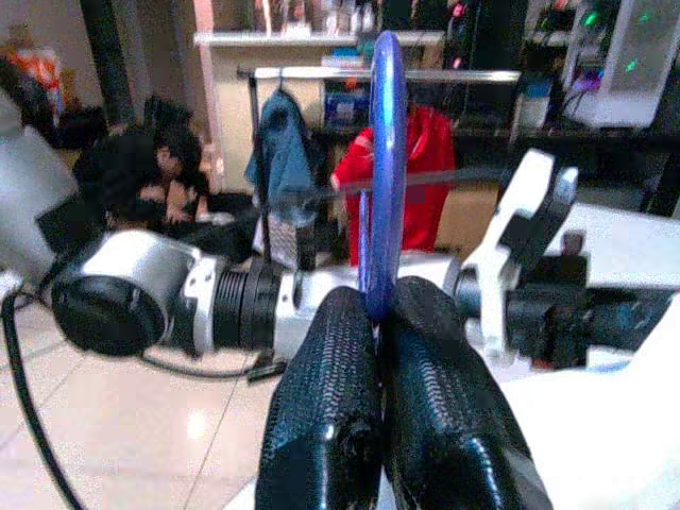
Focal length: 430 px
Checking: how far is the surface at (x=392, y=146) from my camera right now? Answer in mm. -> 72 millimeters
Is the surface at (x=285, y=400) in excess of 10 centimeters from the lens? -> no
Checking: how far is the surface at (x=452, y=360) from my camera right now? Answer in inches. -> 2.6 inches
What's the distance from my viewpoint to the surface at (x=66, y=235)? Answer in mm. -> 267 millimeters
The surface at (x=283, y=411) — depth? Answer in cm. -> 6.1 centimeters
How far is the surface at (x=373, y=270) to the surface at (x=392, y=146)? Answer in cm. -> 2.2 centimeters
